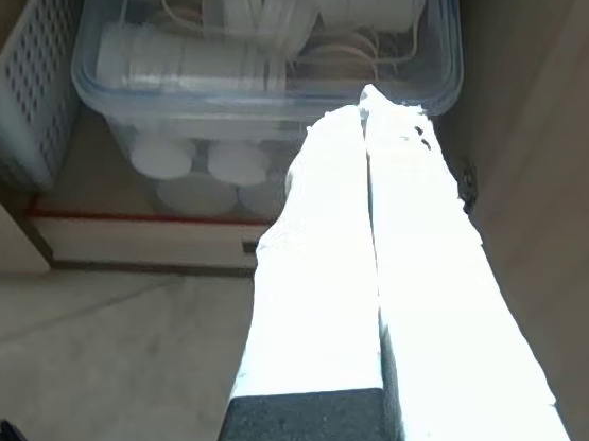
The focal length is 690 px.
Find the distance between the spot at (239,284) and the camera. A rough figure will do.
=> 31 inches
Find the distance between the white slotted basket at pixel (24,83) and the camera. A rough figure will do.
=> 25 inches
Find the distance between the spot at (586,178) and the camera. A rough figure will do.
=> 15 inches
Find the distance between the spot at (585,229) and the camera. A rough figure will do.
=> 15 inches
